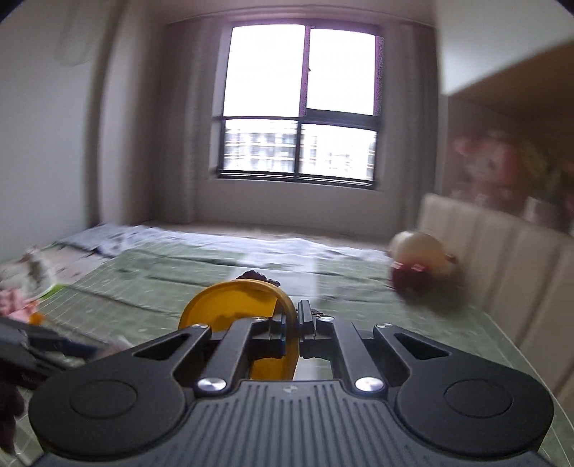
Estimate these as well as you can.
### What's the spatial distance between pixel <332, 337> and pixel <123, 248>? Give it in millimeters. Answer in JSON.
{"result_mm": 1259}

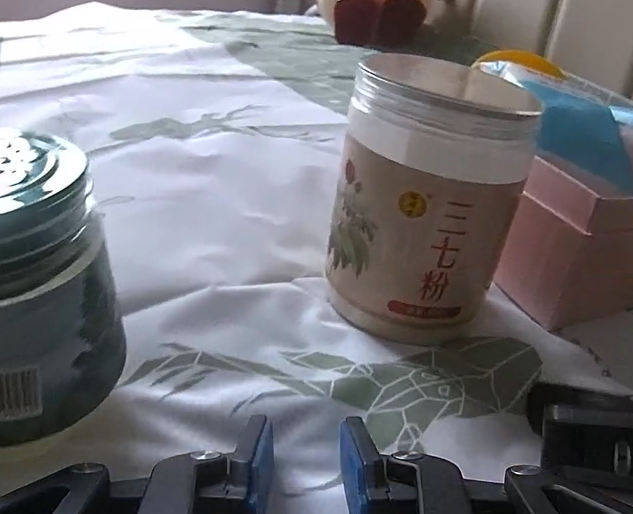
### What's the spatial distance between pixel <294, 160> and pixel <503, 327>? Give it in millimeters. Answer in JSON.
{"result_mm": 182}

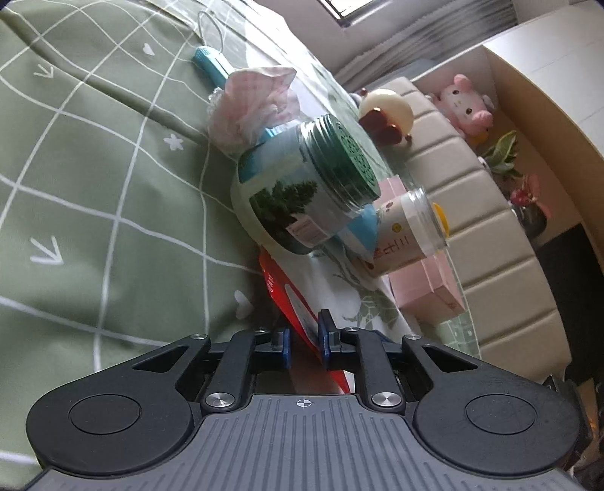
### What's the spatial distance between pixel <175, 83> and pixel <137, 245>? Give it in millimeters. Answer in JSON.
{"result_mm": 146}

